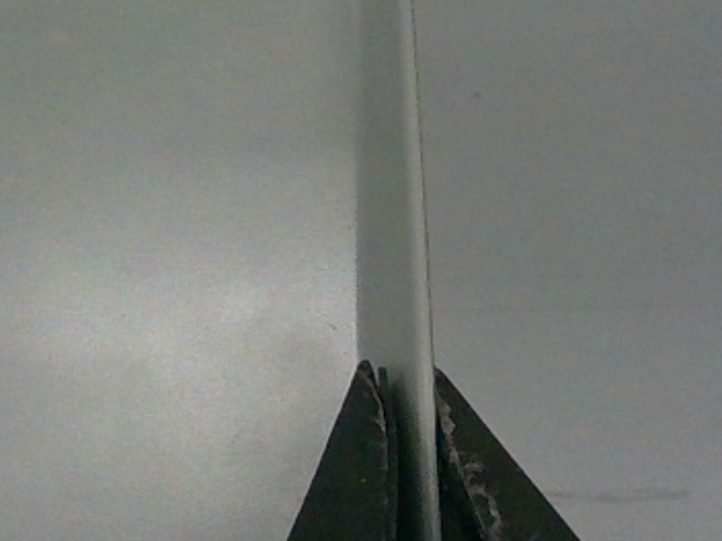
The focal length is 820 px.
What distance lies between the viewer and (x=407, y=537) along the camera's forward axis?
3.60 inches

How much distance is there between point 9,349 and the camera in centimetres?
11.2

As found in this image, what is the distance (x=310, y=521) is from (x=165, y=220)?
0.053 m

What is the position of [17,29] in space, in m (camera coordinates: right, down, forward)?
(-0.060, -0.042, 0.138)

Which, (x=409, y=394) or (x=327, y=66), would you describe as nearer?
(x=409, y=394)

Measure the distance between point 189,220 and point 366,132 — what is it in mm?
29

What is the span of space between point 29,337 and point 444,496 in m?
0.064

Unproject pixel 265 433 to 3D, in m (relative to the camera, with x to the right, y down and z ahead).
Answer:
(-0.012, 0.020, 0.105)

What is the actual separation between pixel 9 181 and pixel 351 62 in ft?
0.183

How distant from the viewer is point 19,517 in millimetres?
103

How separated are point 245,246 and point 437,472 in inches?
1.88

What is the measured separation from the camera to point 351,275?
0.361 feet

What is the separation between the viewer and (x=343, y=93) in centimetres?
12.1

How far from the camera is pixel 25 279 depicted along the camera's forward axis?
11.6 cm

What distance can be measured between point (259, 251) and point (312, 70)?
3.1cm

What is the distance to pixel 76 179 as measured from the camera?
0.123m

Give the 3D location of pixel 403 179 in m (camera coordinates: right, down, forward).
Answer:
(0.005, -0.011, 0.098)

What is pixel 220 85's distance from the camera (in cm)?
12.8

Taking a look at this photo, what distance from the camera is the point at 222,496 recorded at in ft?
0.338
